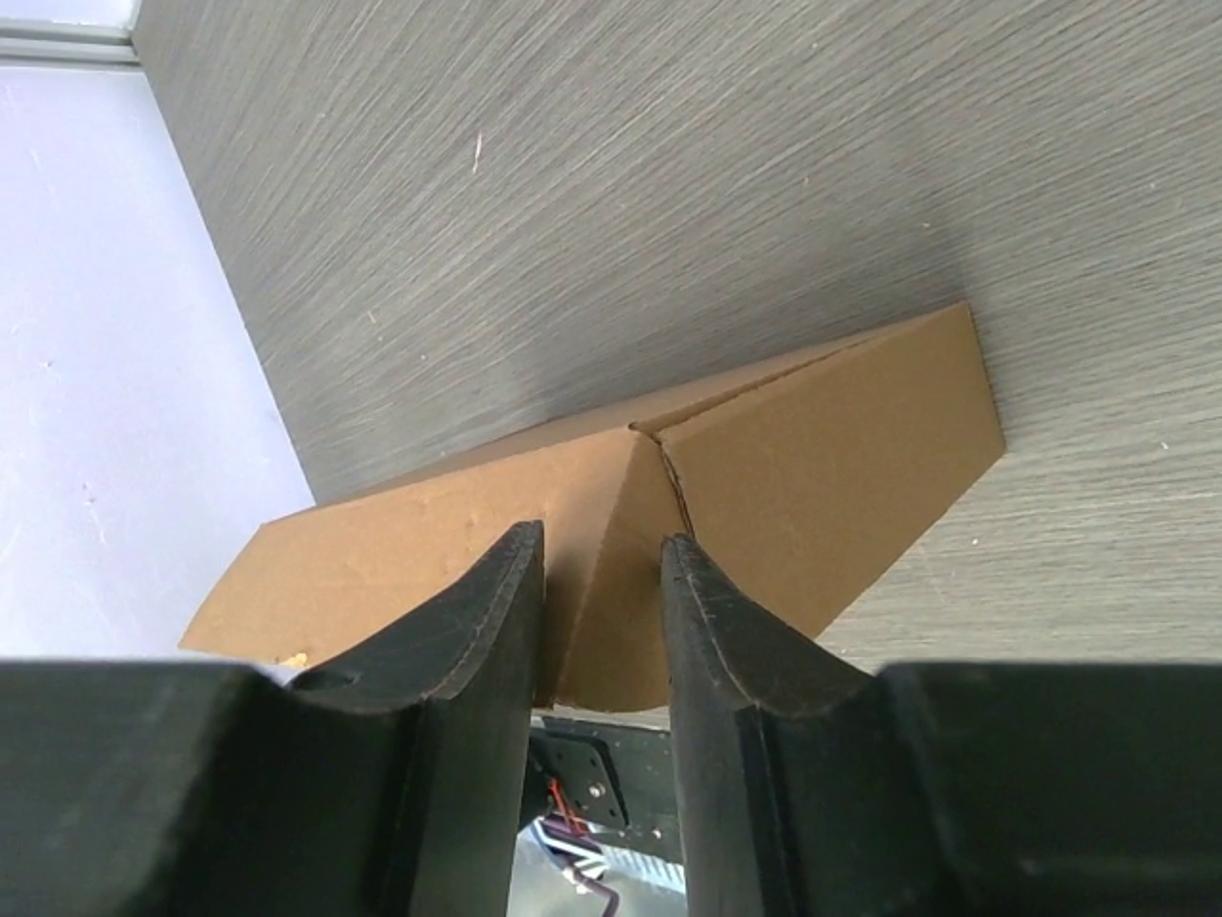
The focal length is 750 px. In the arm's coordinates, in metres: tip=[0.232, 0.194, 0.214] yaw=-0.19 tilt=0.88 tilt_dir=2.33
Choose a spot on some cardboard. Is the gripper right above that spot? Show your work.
Cardboard: at (808, 463)
Spot straight below the gripper: (600, 548)
Error right in the picture ~ 0.010 m
Error up in the picture ~ 0.003 m
Picture right, in the arm's axes = (cos(yaw), sin(yaw)) = (cos(-0.19), sin(-0.19)) = (0.982, -0.189)
Picture up, in the arm's axes = (-sin(yaw), cos(yaw)) = (0.189, 0.982)
Move = error right * picture right + error up * picture up = 0.010 * (0.982, -0.189) + 0.003 * (0.189, 0.982) = (0.010, 0.001) m
Target = tip + move = (0.232, 0.194) + (0.010, 0.001) = (0.242, 0.195) m
Distance to move = sqrt(0.010**2 + 0.001**2) = 0.010 m
Lined up (within 0.02 m)? 0.010 < 0.02, so yes
